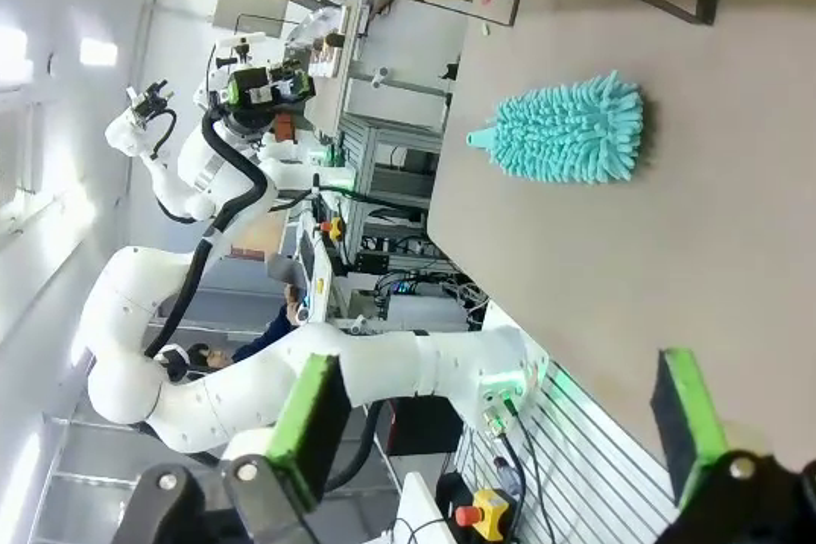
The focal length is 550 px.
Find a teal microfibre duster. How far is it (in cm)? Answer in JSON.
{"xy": [575, 132], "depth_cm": 59.0}
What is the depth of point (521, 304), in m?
0.71
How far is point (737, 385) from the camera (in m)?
0.39
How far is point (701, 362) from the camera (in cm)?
43.3
